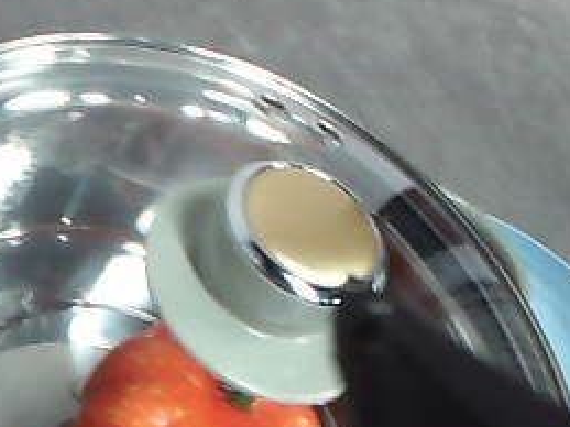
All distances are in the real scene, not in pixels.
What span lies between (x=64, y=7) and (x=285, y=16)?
0.16 metres

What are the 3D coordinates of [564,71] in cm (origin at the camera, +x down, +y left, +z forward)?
(-10.6, -20.4, 76.8)

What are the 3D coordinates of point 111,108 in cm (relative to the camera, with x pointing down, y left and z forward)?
(-3.7, 6.1, 35.0)

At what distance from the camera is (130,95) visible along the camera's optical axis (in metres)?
0.35

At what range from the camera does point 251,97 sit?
1.215ft

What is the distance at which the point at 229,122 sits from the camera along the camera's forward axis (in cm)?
36.9

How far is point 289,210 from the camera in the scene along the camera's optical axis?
26.2 cm

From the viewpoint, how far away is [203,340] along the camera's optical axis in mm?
254

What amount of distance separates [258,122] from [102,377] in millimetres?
111

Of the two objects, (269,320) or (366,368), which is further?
(269,320)

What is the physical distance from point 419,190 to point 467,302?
0.04 meters

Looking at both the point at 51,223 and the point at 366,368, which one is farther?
the point at 51,223

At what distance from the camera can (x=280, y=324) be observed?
258mm

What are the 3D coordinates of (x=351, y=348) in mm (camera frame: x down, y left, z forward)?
(16, -8, 127)

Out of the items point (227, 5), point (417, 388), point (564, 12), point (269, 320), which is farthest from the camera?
point (564, 12)

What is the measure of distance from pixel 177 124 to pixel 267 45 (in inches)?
11.01

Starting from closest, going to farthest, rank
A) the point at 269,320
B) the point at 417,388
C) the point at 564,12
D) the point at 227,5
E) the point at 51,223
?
1. the point at 417,388
2. the point at 269,320
3. the point at 51,223
4. the point at 227,5
5. the point at 564,12

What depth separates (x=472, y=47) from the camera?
73.6 cm

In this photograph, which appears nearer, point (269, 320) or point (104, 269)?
point (269, 320)

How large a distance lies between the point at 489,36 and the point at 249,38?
8.46 inches

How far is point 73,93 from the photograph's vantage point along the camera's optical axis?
0.34m

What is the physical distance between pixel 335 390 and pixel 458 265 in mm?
131

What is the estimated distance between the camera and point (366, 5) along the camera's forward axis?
709mm
